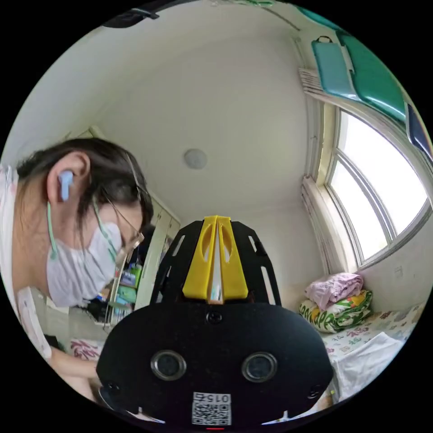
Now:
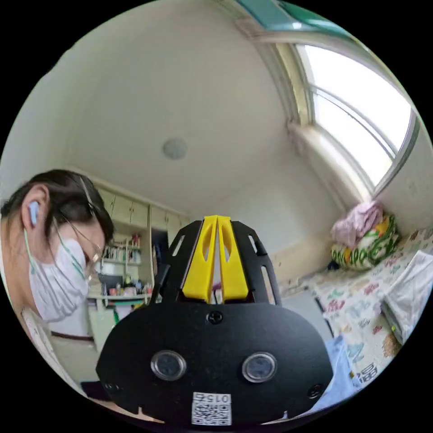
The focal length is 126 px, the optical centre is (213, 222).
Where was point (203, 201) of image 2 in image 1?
[199, 216]
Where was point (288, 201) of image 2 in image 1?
[278, 247]
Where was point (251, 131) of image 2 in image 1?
[269, 172]
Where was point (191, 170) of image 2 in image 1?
[201, 184]
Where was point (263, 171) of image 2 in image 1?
[265, 211]
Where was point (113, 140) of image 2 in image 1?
[144, 124]
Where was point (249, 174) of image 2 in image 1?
[251, 209]
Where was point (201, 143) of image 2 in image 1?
[220, 164]
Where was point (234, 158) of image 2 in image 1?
[244, 190]
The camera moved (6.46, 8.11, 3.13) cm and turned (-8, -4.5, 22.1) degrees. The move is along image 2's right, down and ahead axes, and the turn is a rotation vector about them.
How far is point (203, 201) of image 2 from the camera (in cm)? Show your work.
Same point in image 1: (199, 216)
Lens distortion: small
Corrected for the turn = (199, 216) rotated by (8, 4.5, -22.1) degrees = (204, 203)
Parallax in y = 203 - 201 = 2 px, too small to triangulate
Depth: about 548.0 cm
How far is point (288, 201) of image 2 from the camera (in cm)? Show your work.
Same point in image 1: (278, 247)
Lens distortion: too large to triangulate
Depth: about 378.9 cm
